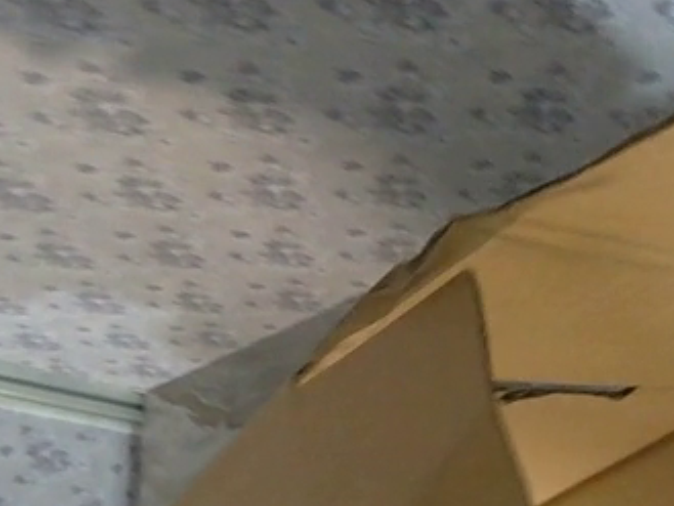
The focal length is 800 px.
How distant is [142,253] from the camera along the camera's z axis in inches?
24.37

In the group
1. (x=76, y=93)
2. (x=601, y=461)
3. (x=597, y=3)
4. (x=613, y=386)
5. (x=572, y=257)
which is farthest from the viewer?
(x=76, y=93)

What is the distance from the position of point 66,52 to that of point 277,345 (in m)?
0.395

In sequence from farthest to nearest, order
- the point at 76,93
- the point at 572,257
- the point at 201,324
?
the point at 201,324 → the point at 76,93 → the point at 572,257

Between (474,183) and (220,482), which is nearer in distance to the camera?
(220,482)

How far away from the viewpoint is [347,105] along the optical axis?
479mm

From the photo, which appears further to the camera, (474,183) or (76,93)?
(474,183)

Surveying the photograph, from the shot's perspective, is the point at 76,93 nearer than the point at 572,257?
No

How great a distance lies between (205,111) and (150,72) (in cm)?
4.4

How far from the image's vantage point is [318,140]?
50.7 cm

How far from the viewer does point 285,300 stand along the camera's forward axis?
2.314ft

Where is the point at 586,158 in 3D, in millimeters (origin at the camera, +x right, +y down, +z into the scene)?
(166, -62, 540)

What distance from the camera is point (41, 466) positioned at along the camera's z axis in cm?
82.2

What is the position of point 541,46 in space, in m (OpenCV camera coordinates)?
(0.111, -0.112, 0.445)

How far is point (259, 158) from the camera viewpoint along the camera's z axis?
1.711ft

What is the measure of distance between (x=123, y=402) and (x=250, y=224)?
15.90 inches

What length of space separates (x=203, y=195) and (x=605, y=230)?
0.433 m

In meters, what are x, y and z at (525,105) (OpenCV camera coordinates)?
(0.112, -0.088, 0.488)

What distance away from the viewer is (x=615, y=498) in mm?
277

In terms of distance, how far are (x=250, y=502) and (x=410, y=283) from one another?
0.187 feet

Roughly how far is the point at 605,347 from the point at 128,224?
452 millimetres

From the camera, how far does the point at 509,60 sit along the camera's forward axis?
1.486 feet

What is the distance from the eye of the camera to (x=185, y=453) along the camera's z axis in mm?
813
